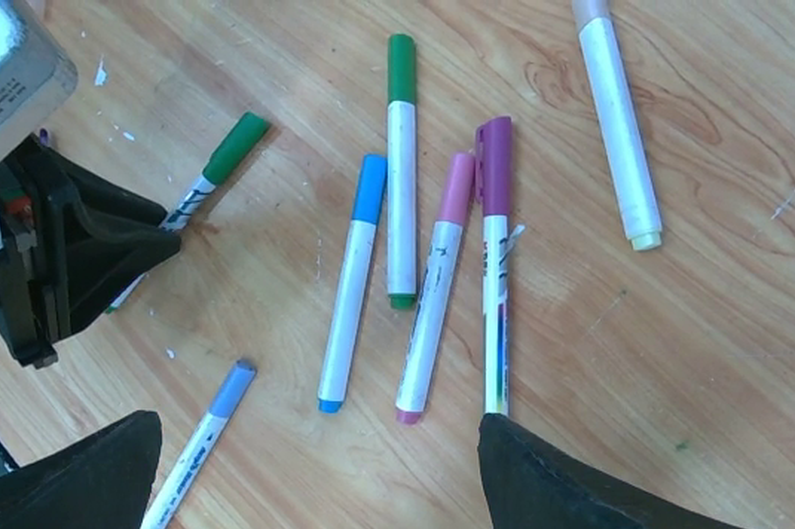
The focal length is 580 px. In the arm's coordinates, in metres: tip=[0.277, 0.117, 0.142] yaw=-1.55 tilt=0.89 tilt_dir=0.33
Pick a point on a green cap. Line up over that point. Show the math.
Green cap: pixel (400, 43)
Where the gripper would land: (419, 389)
Offset right in the picture ≈ -0.010 m
Offset up in the picture ≈ 0.155 m
Picture right, in the arm's axes = (cos(yaw), sin(yaw)) = (cos(-1.55), sin(-1.55)) = (0.021, -1.000)
Picture up, in the arm's axes = (-sin(yaw), cos(yaw)) = (1.000, 0.021)
Move = offset right × picture right + offset up × picture up = -0.010 × (0.021, -1.000) + 0.155 × (1.000, 0.021) = (0.155, 0.013) m
Goal = tip + move = (0.277, 0.117) + (0.155, 0.013) = (0.432, 0.130) m
Length of the move = √(0.155² + 0.013²) = 0.156 m
Lined up already (within 0.02 m)? 0.156 ≥ 0.02, so no
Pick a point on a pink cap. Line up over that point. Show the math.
Pink cap: pixel (453, 211)
Where the gripper would land: (419, 389)
Offset right in the picture ≈ 0.015 m
Offset up in the picture ≈ 0.079 m
Picture right, in the arm's axes = (cos(yaw), sin(yaw)) = (cos(-1.55), sin(-1.55)) = (0.021, -1.000)
Picture up, in the arm's axes = (-sin(yaw), cos(yaw)) = (1.000, 0.021)
Move = offset right × picture right + offset up × picture up = 0.015 × (0.021, -1.000) + 0.079 × (1.000, 0.021) = (0.079, -0.013) m
Goal = tip + move = (0.277, 0.117) + (0.079, -0.013) = (0.356, 0.104) m
Length of the move = √(0.079² + (-0.013)²) = 0.080 m
Lined up already (within 0.02 m)? 0.080 ≥ 0.02, so no
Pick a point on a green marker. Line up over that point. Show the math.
Green marker: pixel (400, 115)
Where the gripper would land: (419, 389)
Offset right in the picture ≈ -0.009 m
Offset up in the picture ≈ 0.123 m
Picture right, in the arm's axes = (cos(yaw), sin(yaw)) = (cos(-1.55), sin(-1.55)) = (0.021, -1.000)
Picture up, in the arm's axes = (-sin(yaw), cos(yaw)) = (1.000, 0.021)
Move = offset right × picture right + offset up × picture up = -0.009 × (0.021, -1.000) + 0.123 × (1.000, 0.021) = (0.123, 0.012) m
Goal = tip + move = (0.277, 0.117) + (0.123, 0.012) = (0.400, 0.129) m
Length of the move = √(0.123² + 0.012²) = 0.124 m
Lined up already (within 0.02 m)? 0.124 ≥ 0.02, so no
